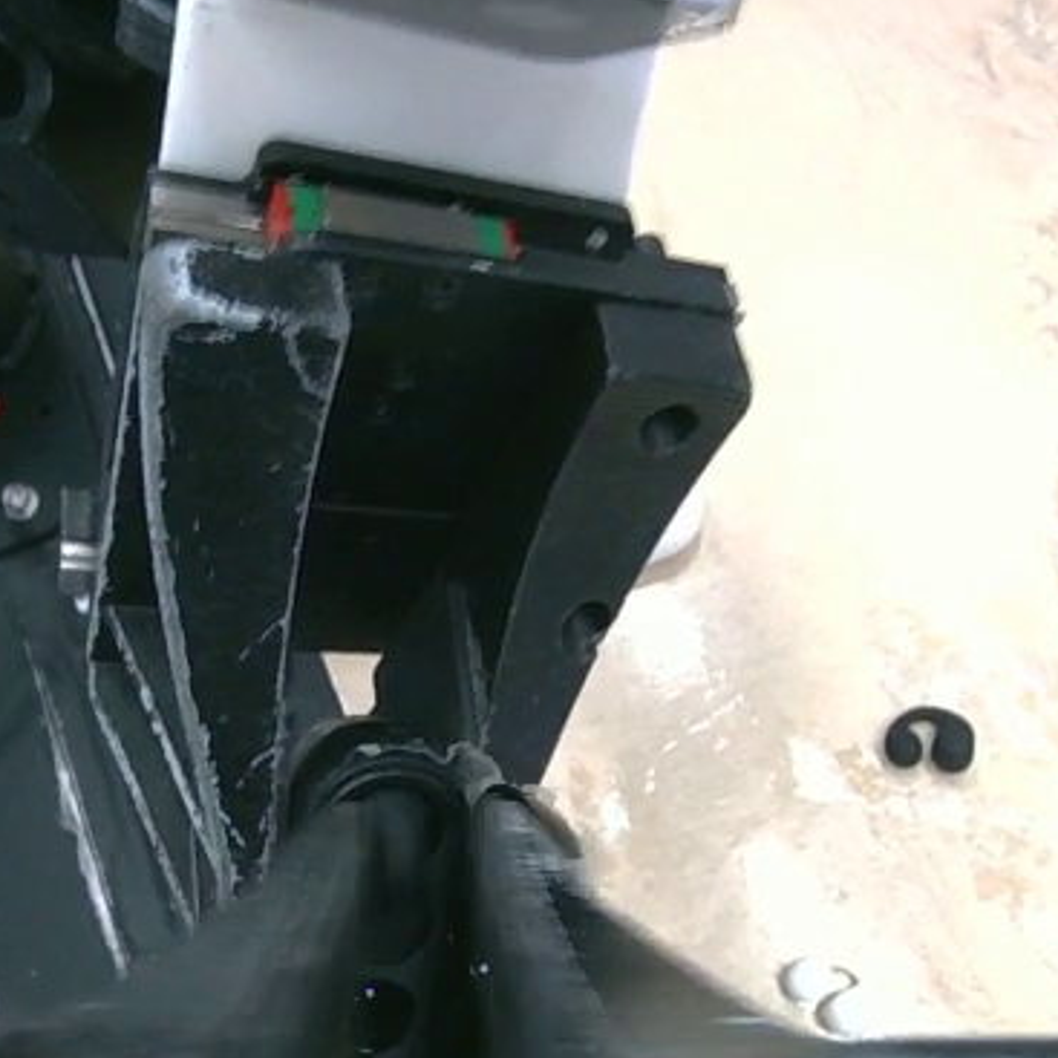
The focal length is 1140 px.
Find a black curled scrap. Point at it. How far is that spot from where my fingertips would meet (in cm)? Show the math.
Where the fingertips would meet: at (413, 823), depth ~ 14.9 cm
Black curled scrap: at (955, 742), depth ~ 36.5 cm
Ahead = object depth - fingertip depth = 36.5 - 14.9 = 21.6 cm
Right of the fingertips ~ 17.3 cm
Down from the fingertips ~ 0.0 cm
Straight-line distance = sqrt(ahead**2 + right**2 + down**2) = sqrt(21.6**2 + 17.3**2 + 0.0**2) = 27.7 cm
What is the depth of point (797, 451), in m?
0.408
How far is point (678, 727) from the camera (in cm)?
38.8
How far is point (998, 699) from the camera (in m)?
0.375
